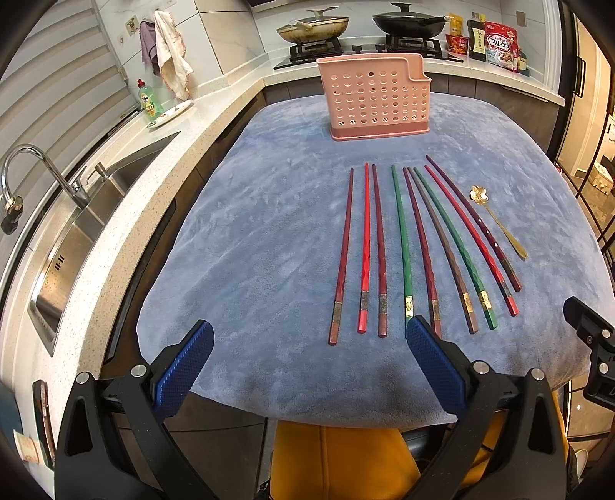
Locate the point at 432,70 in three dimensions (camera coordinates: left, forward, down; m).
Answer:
(-0.423, 0.551, -0.610)

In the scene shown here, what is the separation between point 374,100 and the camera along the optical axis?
12.34 inches

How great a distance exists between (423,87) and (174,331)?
1.651 feet

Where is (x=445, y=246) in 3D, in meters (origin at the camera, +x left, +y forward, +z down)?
(-0.147, 0.223, -0.004)

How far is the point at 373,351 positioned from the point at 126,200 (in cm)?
45.7

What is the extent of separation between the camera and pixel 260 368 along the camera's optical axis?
195 mm

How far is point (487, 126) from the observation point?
1.148 ft

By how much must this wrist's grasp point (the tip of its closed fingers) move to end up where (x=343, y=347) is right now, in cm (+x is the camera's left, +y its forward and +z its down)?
(-3.1, 6.3, 5.1)

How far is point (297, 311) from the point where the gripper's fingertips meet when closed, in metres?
0.09

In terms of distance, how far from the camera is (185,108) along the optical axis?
2.132ft

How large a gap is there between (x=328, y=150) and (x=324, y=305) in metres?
0.26

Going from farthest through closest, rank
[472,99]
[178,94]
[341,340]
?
1. [178,94]
2. [472,99]
3. [341,340]

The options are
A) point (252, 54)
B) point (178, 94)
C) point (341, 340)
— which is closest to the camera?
point (341, 340)

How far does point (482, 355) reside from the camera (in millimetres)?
155

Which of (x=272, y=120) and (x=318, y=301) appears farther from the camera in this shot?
(x=272, y=120)

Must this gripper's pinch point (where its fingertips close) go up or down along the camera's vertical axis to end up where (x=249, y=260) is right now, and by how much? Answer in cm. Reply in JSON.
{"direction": "up", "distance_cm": 2.2}

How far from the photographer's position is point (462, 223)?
0.784 ft

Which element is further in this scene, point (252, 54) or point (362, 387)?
point (252, 54)

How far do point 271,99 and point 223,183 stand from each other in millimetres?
589

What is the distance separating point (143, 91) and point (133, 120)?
144mm

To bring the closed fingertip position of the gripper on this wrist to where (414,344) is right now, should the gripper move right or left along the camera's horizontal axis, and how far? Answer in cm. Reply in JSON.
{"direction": "right", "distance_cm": 5.4}

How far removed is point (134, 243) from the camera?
0.914 ft

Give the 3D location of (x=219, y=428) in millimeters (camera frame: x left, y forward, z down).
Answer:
(231, 451, 464)

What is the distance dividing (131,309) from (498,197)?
549 millimetres

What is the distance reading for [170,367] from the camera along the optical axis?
0.07 metres

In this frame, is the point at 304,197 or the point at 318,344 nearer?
the point at 318,344

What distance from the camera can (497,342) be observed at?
6.14 inches
